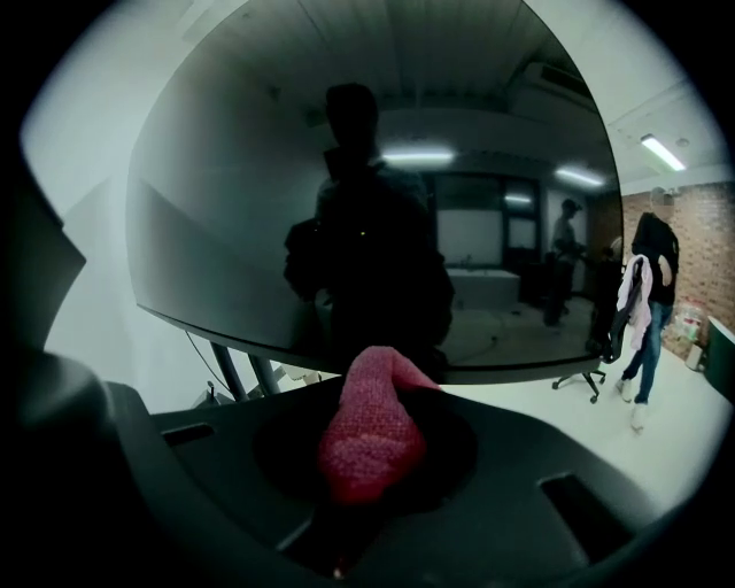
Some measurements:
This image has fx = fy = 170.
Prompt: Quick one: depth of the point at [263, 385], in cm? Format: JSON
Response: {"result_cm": 38.0}

